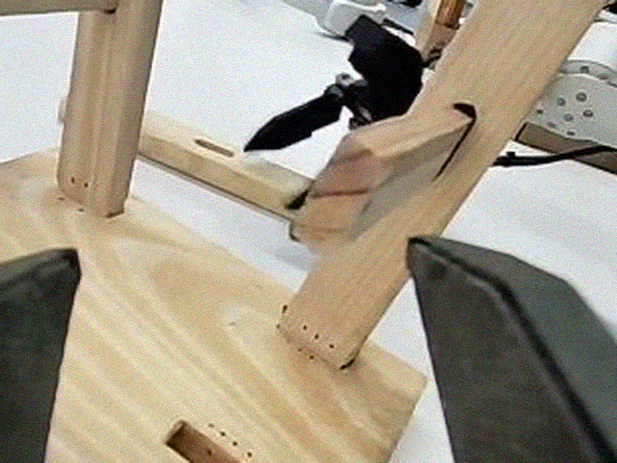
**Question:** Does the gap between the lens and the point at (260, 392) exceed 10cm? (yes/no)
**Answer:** yes

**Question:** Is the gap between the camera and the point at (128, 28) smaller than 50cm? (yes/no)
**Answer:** yes

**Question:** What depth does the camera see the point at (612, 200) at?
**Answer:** 70.5cm

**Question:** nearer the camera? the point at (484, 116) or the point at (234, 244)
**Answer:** the point at (484, 116)

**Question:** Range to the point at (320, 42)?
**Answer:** 85.9cm

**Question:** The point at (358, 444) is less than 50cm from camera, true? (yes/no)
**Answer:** yes

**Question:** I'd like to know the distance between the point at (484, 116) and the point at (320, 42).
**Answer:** 66.5cm

